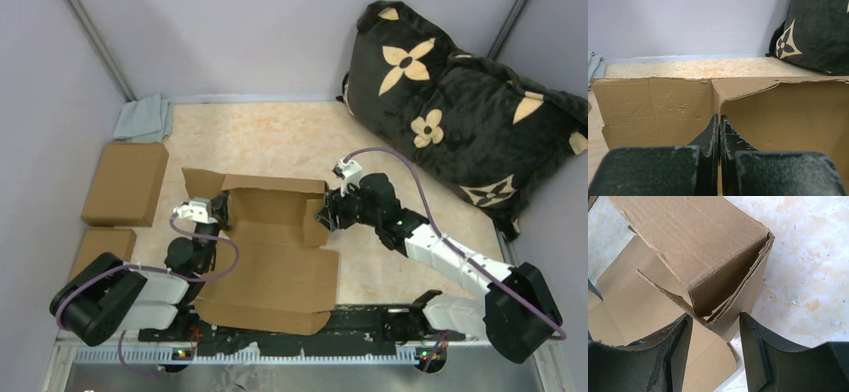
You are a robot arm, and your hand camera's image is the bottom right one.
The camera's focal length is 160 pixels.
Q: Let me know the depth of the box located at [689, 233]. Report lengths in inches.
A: about 3.6 inches
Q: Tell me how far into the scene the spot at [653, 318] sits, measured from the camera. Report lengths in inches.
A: about 12.8 inches
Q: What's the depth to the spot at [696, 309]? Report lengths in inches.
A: about 3.8 inches
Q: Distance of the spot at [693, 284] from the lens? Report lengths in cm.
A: about 7.8 centimeters
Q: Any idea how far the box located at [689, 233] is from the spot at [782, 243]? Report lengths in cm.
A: about 21.0 centimeters
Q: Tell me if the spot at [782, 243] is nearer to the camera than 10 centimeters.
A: no
